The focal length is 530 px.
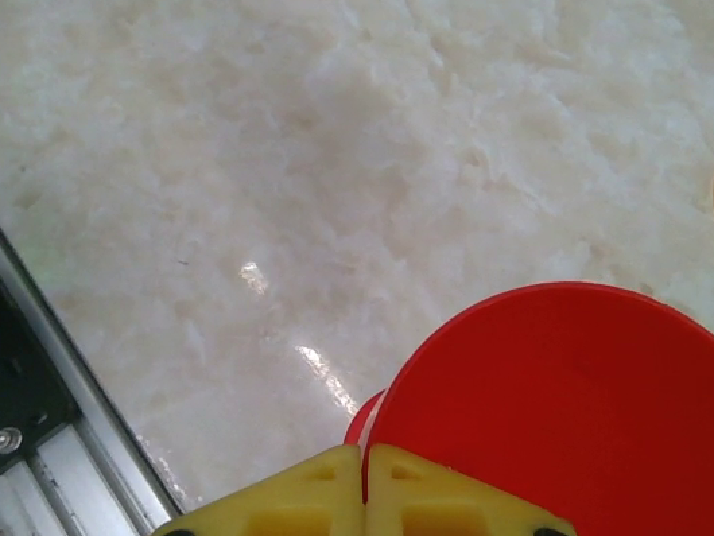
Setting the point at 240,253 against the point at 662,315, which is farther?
the point at 240,253

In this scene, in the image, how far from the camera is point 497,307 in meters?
0.12

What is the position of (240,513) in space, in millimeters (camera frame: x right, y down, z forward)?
(-15, 32, 68)

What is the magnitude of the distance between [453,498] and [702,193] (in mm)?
343

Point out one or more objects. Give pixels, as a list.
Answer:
- red wine glass [586, 445]

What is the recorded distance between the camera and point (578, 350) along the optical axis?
0.13 m

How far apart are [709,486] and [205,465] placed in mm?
238

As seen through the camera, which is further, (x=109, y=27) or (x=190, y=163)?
(x=109, y=27)

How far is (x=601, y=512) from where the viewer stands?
136mm

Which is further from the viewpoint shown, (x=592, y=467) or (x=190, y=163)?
(x=190, y=163)

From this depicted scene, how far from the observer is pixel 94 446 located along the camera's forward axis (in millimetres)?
288

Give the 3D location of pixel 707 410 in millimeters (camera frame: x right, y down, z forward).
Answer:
(79, 32, 118)

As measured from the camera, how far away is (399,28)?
0.38 metres

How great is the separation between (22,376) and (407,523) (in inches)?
11.61

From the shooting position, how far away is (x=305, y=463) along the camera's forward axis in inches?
3.22

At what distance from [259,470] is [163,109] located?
24.2 centimetres

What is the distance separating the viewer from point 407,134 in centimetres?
35.0

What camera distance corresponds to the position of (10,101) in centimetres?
36.2
